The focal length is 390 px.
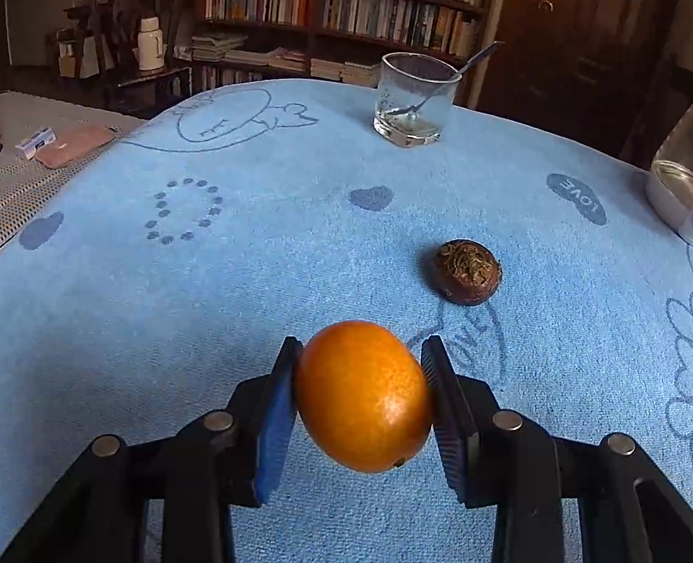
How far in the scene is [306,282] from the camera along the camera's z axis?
0.687 ft

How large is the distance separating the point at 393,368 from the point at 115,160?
0.904 ft

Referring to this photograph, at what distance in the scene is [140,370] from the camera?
0.518 feet

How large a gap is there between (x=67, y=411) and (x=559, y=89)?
6.691ft

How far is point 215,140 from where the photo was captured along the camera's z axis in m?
0.294

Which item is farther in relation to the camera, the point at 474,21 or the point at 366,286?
the point at 474,21

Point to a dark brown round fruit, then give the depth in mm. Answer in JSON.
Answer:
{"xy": [468, 272], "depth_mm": 206}

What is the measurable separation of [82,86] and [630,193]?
10.411 feet

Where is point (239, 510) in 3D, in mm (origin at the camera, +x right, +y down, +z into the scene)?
(-42, 90, 128)

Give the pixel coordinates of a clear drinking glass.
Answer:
(417, 100)

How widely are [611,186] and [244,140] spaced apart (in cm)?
38.5

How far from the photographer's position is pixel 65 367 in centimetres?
14.8

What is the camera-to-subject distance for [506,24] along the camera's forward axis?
55.59 inches

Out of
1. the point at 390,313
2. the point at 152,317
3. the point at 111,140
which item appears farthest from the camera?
the point at 111,140

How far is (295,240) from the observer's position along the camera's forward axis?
0.229 metres

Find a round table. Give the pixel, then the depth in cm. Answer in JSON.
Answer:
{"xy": [115, 336], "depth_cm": 16.5}

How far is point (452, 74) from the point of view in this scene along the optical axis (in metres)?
0.316

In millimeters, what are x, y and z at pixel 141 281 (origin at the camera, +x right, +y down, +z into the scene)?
(-111, 2, 189)

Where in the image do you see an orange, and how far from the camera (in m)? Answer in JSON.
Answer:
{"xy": [364, 396], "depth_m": 0.091}

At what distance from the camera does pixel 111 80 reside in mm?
1378

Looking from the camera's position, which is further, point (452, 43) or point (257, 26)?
point (257, 26)
